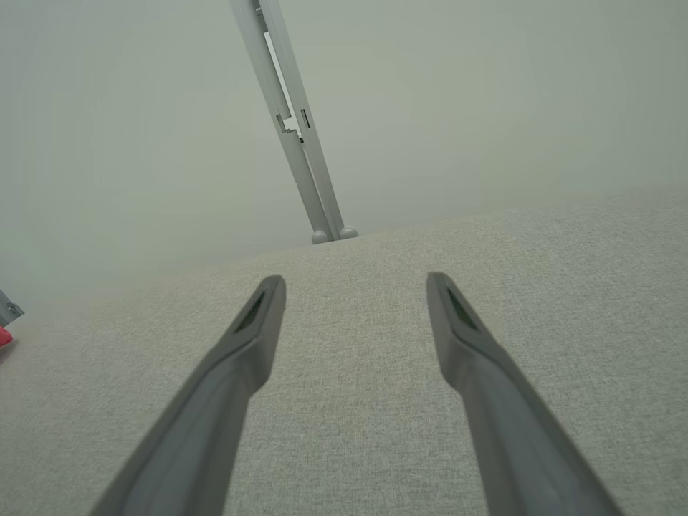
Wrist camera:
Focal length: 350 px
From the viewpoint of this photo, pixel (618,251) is 12.3 inches away.
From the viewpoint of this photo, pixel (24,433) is 12.2 inches away.
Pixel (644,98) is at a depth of 23.6 inches.
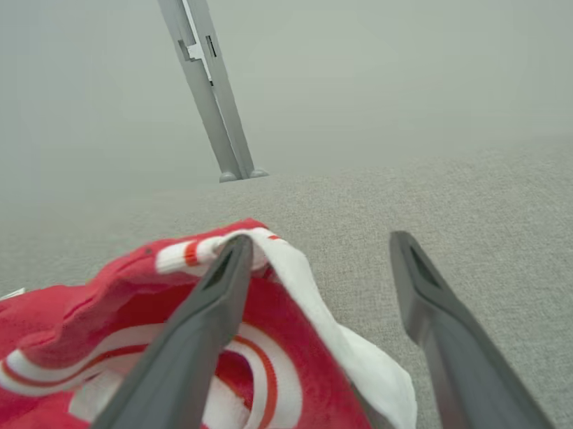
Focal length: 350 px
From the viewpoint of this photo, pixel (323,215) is 12.0 inches away.
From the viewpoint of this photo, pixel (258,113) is 26.5 inches away.
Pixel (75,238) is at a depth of 14.5 inches.
